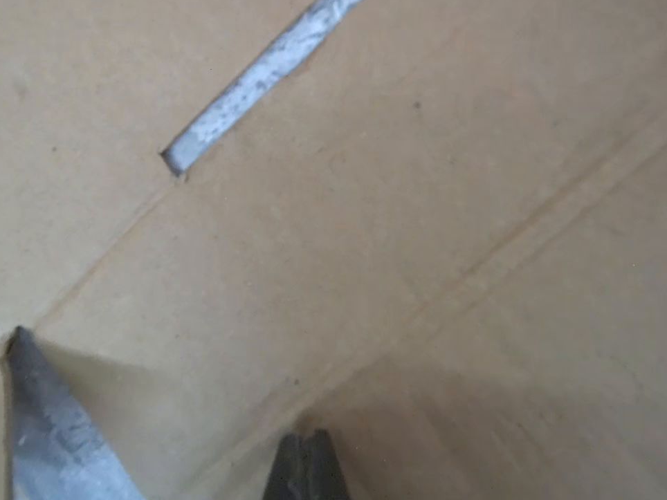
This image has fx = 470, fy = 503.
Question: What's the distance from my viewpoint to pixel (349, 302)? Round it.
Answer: approximately 10 centimetres

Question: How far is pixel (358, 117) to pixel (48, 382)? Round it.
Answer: approximately 9 centimetres

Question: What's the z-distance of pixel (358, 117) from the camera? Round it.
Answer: approximately 9 centimetres

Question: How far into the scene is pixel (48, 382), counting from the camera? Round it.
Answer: approximately 11 centimetres

